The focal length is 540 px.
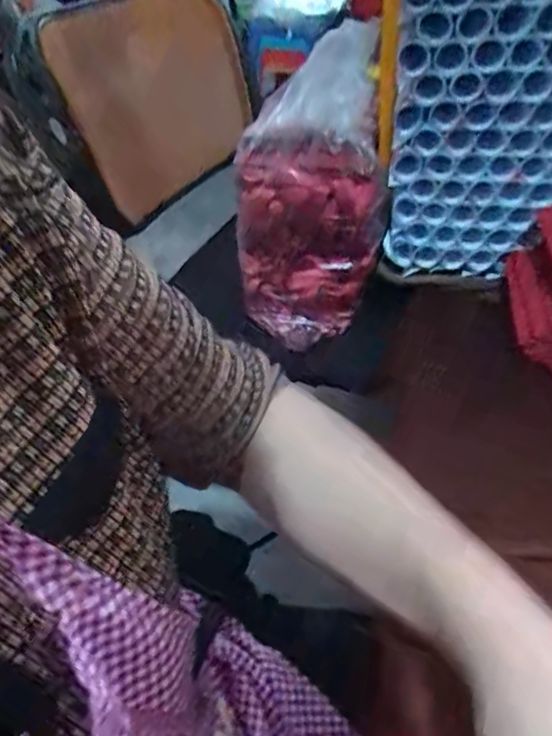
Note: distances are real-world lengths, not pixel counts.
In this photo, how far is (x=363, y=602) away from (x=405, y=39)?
0.541m

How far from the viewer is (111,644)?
0.219 meters

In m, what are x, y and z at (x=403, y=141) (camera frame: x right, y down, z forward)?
(0.127, -0.227, 0.538)

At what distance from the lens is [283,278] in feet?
2.089

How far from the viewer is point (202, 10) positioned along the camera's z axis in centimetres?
88.6

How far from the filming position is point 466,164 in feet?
1.745

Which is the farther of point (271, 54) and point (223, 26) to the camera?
point (271, 54)

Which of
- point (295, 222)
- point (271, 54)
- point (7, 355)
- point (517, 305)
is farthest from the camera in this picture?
point (271, 54)

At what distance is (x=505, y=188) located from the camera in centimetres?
54.2

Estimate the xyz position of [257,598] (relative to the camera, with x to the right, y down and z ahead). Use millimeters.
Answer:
(-17, 217, 506)

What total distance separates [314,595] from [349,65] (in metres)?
0.548

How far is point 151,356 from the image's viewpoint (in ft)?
0.881

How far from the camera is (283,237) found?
0.613 m

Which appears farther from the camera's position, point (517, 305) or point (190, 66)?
point (190, 66)

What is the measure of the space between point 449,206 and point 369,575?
420 mm

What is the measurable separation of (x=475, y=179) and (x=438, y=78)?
100mm

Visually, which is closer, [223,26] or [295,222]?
[295,222]

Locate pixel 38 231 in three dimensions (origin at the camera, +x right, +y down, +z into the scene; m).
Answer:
(-0.096, -0.055, 0.217)

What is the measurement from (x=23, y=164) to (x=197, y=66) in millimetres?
825

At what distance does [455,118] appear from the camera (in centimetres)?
53.9

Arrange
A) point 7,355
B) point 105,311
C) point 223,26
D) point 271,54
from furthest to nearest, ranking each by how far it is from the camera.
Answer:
point 271,54, point 223,26, point 105,311, point 7,355

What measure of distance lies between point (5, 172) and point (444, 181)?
44.9 centimetres

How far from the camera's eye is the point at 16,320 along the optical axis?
0.205 m
